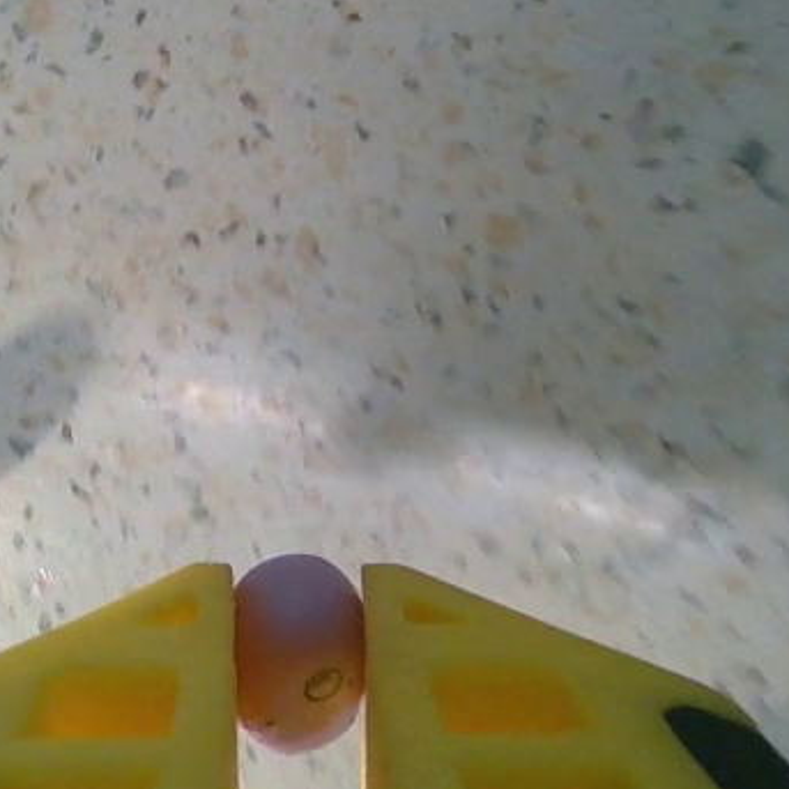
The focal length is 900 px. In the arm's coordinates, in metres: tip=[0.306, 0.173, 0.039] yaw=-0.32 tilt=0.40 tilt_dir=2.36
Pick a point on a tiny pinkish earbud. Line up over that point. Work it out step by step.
Tiny pinkish earbud: pixel (300, 652)
Where the gripper would land: (301, 615)
Gap right in the image ≈ 0.002 m
Gap up in the image ≈ 0.001 m
Image right, in the arm's axes = (cos(yaw), sin(yaw)) = (cos(-0.32), sin(-0.32)) = (0.949, -0.315)
Image up, in the arm's axes = (-sin(yaw), cos(yaw)) = (0.315, 0.949)
Move = gap right × image right + gap up × image up = 0.002 × (0.949, -0.315) + 0.001 × (0.315, 0.949) = (0.002, 0.000) m
Goal = tip + move = (0.306, 0.173) + (0.002, 0.000) = (0.308, 0.173) m
Distance to move = √(0.002² + 0.000²) = 0.002 m
Already lined up (within 0.02 m)? 0.002 < 0.02, so yes
